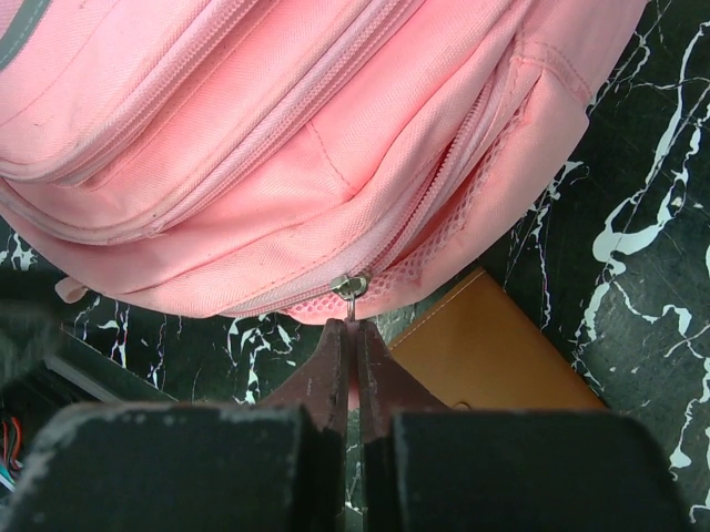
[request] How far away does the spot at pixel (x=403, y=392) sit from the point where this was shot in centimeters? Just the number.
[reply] 8.7
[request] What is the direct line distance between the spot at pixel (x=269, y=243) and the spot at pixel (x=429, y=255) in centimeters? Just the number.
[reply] 5.4
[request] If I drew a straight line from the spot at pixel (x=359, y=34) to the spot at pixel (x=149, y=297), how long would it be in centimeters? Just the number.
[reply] 12.2
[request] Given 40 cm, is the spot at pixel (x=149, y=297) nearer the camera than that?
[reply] Yes.
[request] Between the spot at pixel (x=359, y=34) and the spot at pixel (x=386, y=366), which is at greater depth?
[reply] spot at pixel (x=359, y=34)
